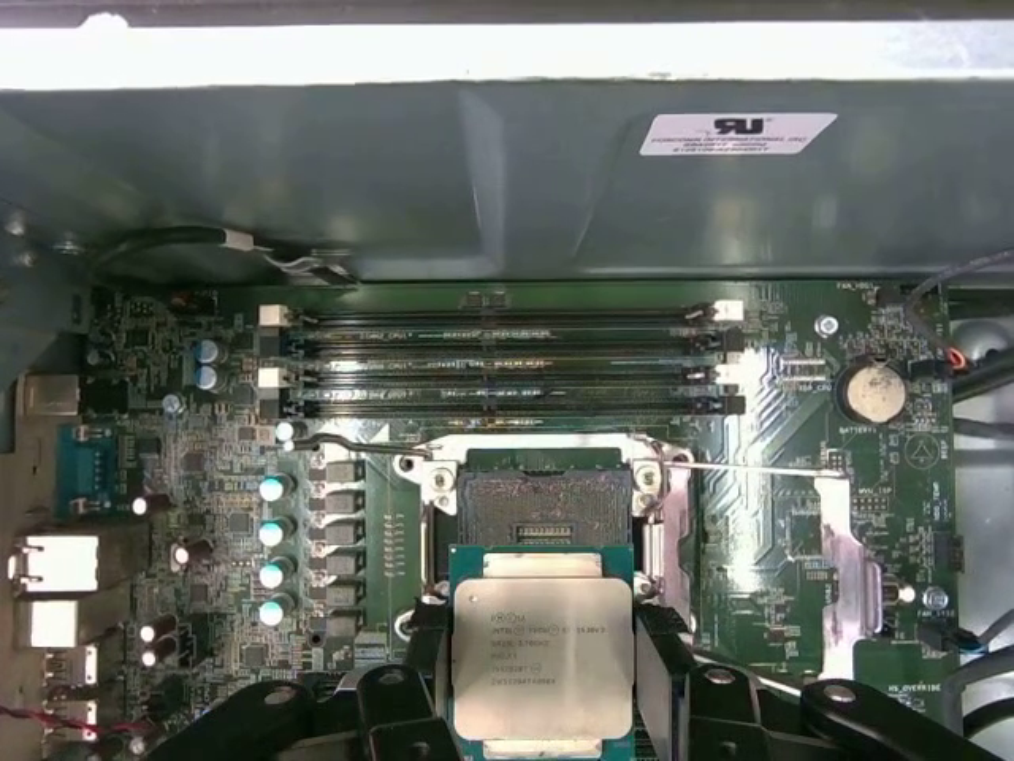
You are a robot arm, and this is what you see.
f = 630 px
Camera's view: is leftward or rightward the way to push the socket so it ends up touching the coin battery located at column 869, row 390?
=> rightward
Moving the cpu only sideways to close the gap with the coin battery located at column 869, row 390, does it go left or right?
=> right
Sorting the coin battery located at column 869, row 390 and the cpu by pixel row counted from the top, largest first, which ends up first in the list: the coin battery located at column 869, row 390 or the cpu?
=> the cpu
